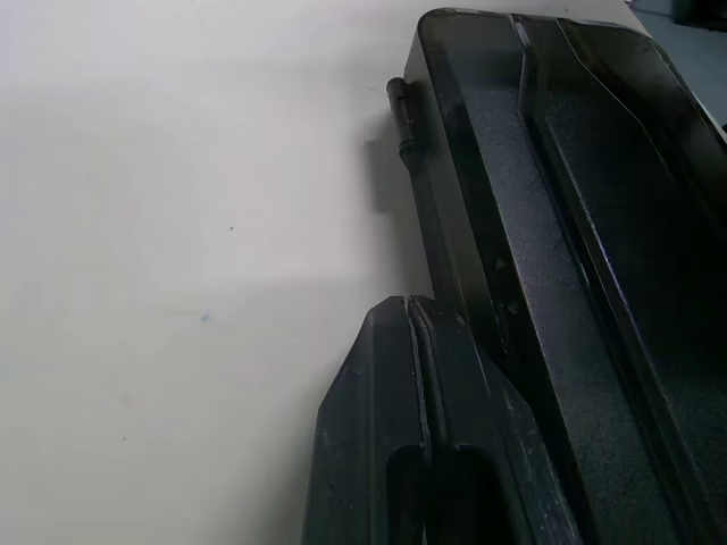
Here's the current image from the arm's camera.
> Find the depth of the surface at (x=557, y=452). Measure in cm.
Somewhere near 7 centimeters.
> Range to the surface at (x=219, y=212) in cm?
Its depth is about 11 centimeters.
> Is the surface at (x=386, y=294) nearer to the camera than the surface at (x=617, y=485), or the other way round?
That would be the surface at (x=617, y=485).
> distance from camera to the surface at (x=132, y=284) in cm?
10 centimeters, roughly.
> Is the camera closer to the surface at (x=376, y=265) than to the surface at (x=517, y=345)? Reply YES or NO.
NO
